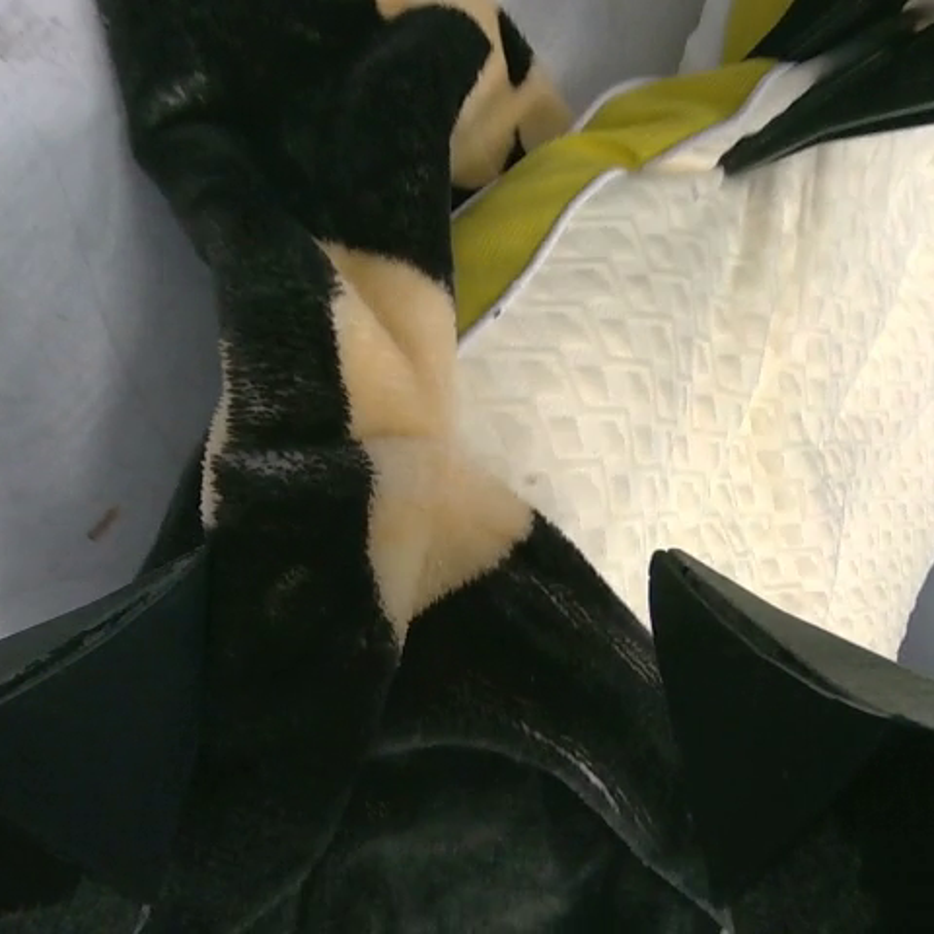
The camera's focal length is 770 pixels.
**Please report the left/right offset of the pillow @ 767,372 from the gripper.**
right by 0.104 m

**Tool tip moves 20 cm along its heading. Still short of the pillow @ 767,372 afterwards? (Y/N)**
N

